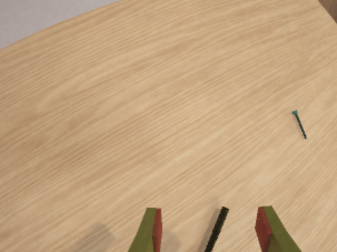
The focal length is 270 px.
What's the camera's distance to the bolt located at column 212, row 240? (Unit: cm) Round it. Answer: 16 cm.
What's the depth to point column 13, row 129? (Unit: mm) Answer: 164 mm.
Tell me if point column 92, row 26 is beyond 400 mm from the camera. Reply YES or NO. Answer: NO.
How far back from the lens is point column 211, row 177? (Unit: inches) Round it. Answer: 7 in.
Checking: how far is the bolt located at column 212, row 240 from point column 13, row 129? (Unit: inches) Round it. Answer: 6 in.
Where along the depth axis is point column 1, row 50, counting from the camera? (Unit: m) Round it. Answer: 0.18 m.
